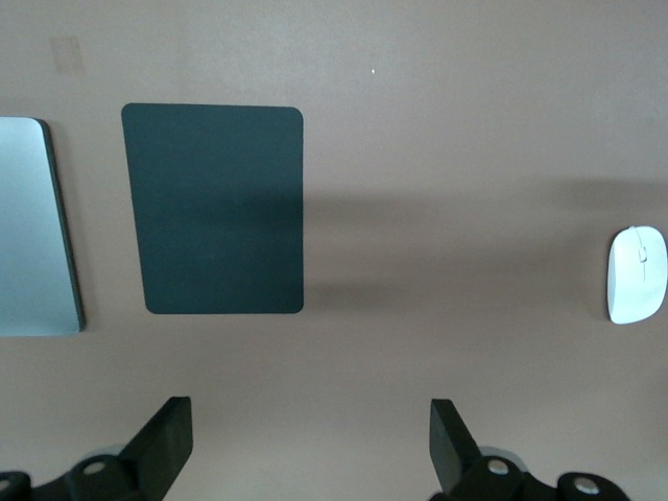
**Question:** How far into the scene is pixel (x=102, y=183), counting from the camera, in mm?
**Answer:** 380 mm.

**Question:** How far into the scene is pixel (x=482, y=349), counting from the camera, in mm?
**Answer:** 464 mm.

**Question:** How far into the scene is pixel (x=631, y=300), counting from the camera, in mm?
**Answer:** 438 mm.

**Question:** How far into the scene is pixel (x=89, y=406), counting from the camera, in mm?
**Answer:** 449 mm.

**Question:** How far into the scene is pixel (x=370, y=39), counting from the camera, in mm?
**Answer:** 361 mm.

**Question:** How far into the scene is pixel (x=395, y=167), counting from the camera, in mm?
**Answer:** 396 mm.

